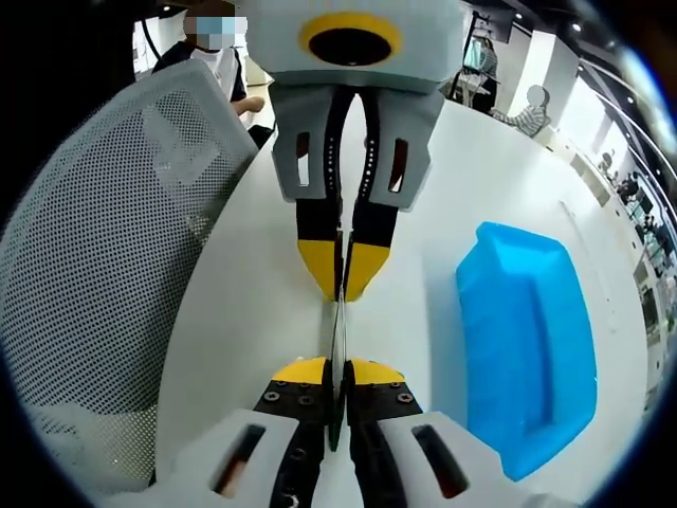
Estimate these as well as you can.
Prompt: Pick the nearer of the spot at pixel (395, 91) and the container located at (523, 339).
A. the container located at (523, 339)
B. the spot at pixel (395, 91)
Response: B

Prompt: I want to know how far the tweezers located at (339, 318) is from the spot at pixel (282, 186).
A. 13.1 cm
B. 8.7 cm
C. 19.6 cm
Response: B

Prompt: How far does the camera sit from the tweezers located at (339, 318)?
A. 14.2 cm
B. 27.0 cm
C. 51.3 cm
Response: A

Prompt: Going by depth from the camera, is the spot at pixel (282, 186) the nearer one relative to the spot at pixel (400, 375)?
A. Yes
B. No
Response: B

Prompt: For this image, determine the depth of the spot at pixel (319, 173).
A. 10.3 cm
B. 17.5 cm
Response: A

Prompt: Please report the distance between the lens and the spot at pixel (241, 144).
A. 11.3 cm
B. 22.9 cm
C. 46.4 cm
D. 94.3 cm
Response: B

Prompt: How far are the spot at pixel (400, 375) and the container located at (523, 339) from each other?
A. 13.8 cm
B. 7.0 cm
C. 3.5 cm
D. 27.2 cm
Response: A

Prompt: Which is further into the scene, the spot at pixel (368, 168) or the spot at pixel (257, 354)?
A. the spot at pixel (368, 168)
B. the spot at pixel (257, 354)
Response: B

